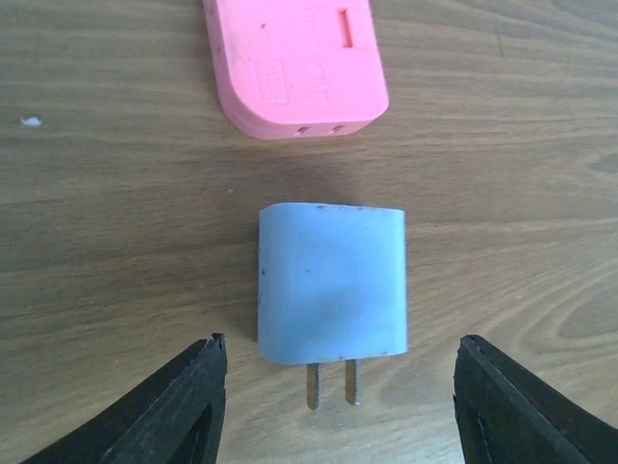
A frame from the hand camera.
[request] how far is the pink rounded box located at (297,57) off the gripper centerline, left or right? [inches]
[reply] Left 0.5 in.
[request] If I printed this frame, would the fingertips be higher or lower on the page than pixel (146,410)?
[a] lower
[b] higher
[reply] [b]
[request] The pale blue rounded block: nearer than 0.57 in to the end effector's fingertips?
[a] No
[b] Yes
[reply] [a]
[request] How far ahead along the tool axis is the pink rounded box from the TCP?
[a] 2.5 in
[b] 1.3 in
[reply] [a]
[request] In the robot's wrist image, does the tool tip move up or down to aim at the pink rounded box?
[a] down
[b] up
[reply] [b]
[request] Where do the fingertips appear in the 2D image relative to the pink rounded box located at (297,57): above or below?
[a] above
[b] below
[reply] [b]
